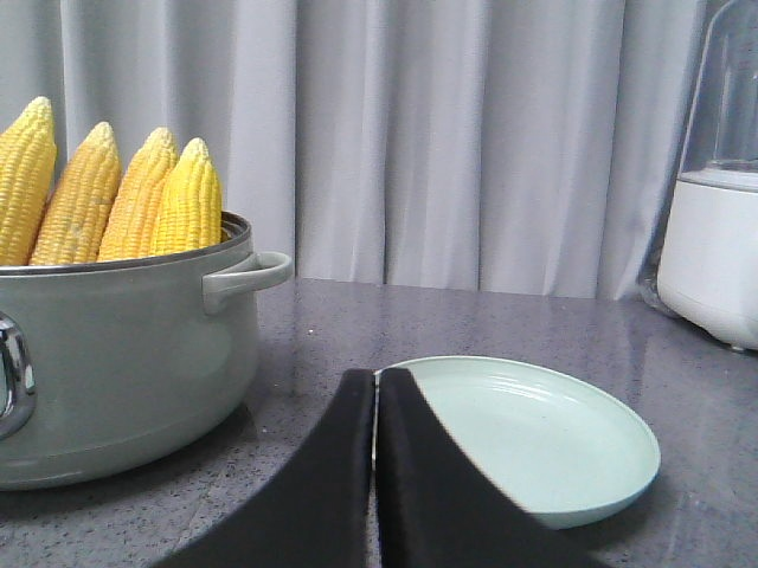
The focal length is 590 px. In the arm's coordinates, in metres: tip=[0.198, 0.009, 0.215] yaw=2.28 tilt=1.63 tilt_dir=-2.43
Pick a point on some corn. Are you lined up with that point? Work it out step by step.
Corn: pixel (75, 219)
Going straight down, the gripper lands: below the image
Offset right in the image ≈ -0.220 m
Offset up in the image ≈ 0.324 m
Image right, in the arm's axes = (cos(yaw), sin(yaw)) = (cos(2.28), sin(2.28)) = (-0.651, 0.759)
Image up, in the arm's axes = (-sin(yaw), cos(yaw)) = (-0.759, -0.651)
Move = offset right × image right + offset up × image up = -0.220 × (-0.651, 0.759) + 0.324 × (-0.759, -0.651) = (-0.103, -0.378) m
Goal = tip + move = (0.198, 0.009) + (-0.103, -0.378) = (0.095, -0.369) m
Length of the move = √((-0.103)² + (-0.378)²) = 0.392 m
Lined up (within 0.02 m)? 0.392 ≥ 0.02, so no
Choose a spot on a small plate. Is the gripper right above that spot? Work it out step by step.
Small plate: pixel (561, 446)
Going straight down, the gripper lands: below the image
Offset right in the image ≈ 0.129 m
Offset up in the image ≈ 0.236 m
Image right, in the arm's axes = (cos(yaw), sin(yaw)) = (cos(2.28), sin(2.28)) = (-0.651, 0.759)
Image up, in the arm's axes = (-sin(yaw), cos(yaw)) = (-0.759, -0.651)
Move = offset right × image right + offset up × image up = 0.129 × (-0.651, 0.759) + 0.236 × (-0.759, -0.651) = (-0.263, -0.056) m
Goal = tip + move = (0.198, 0.009) + (-0.263, -0.056) = (-0.065, -0.047) m
Length of the move = √((-0.263)² + (-0.056)²) = 0.269 m
Lined up (within 0.02 m)? 0.269 ≥ 0.02, so no
